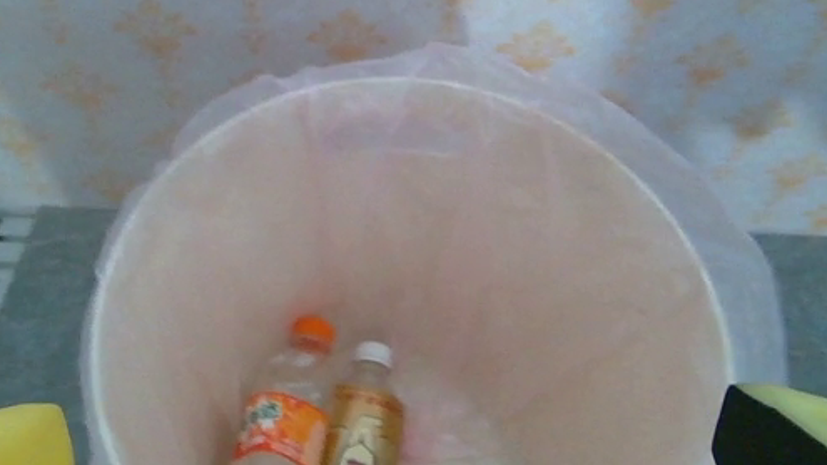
<question>Give the along-axis distance from the fingertip plane to the orange label at [283, 425].
A. 23.8 cm
B. 51.2 cm</question>
<answer>A</answer>
<question>how much to nudge the hand left or right for the orange label at [283, 425]
A. left 6.8 cm
B. right 6.8 cm</question>
<answer>A</answer>
<question>In the gripper's frame, what's the up/down move from the current aim to the orange label at [283, 425]?
A. up 25.5 cm
B. down 25.5 cm</question>
<answer>B</answer>
